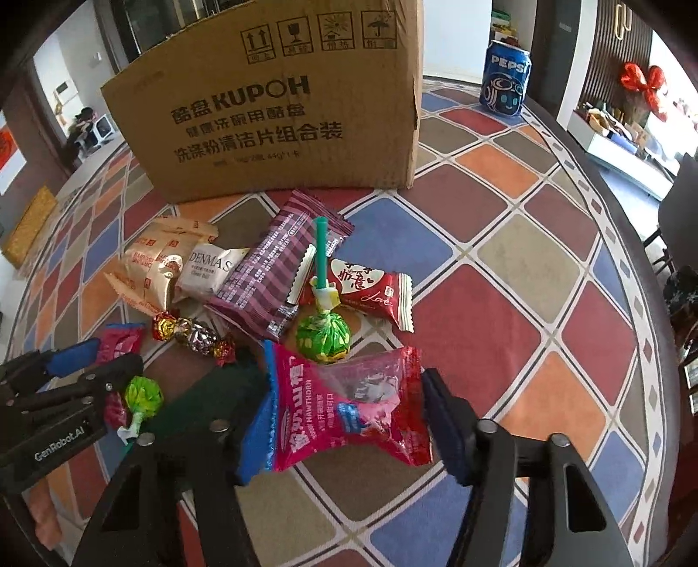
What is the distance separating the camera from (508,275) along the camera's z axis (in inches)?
5.79

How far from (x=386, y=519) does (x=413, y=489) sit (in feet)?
0.065

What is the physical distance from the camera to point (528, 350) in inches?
4.89

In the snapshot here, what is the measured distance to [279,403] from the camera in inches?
3.80

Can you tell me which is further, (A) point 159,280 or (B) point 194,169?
(B) point 194,169

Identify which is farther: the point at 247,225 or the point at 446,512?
the point at 247,225

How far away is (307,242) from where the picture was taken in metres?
0.148

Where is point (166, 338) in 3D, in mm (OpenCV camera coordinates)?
(-109, 22, 129)

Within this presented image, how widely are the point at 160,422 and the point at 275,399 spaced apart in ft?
0.265

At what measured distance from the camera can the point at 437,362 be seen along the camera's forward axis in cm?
12.8

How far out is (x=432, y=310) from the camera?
14.1 centimetres

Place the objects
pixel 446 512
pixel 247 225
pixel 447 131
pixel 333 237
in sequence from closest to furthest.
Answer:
pixel 446 512, pixel 333 237, pixel 247 225, pixel 447 131

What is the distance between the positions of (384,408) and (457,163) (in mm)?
209

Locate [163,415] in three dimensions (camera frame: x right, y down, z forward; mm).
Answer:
(-102, 62, 110)

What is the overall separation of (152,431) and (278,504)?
80 millimetres

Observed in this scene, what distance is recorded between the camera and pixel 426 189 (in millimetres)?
186

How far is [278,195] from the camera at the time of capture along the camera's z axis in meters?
0.195

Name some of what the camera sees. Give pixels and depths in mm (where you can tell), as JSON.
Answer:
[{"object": "red love candy", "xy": [367, 288], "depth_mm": 129}, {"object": "green lollipop", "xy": [323, 336], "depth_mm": 116}, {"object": "Pepsi can", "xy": [505, 79]}, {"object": "purple plaid bar", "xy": [279, 275], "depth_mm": 137}, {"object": "pink hawthorn packet", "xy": [349, 410], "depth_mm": 92}]
